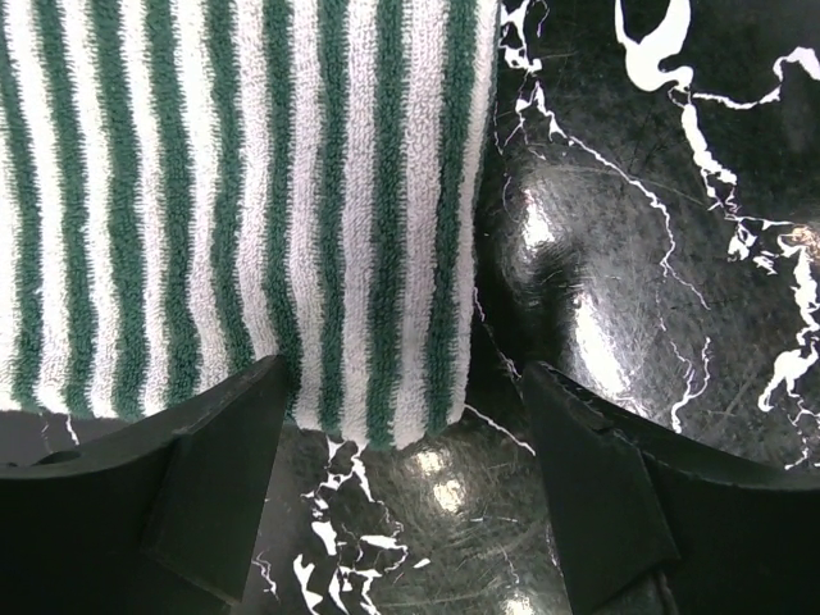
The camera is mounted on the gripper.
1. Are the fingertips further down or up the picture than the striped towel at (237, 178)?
down
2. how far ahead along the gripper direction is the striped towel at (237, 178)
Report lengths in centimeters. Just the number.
3
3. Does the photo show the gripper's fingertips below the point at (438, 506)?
no
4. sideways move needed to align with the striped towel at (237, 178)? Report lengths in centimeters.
left by 5
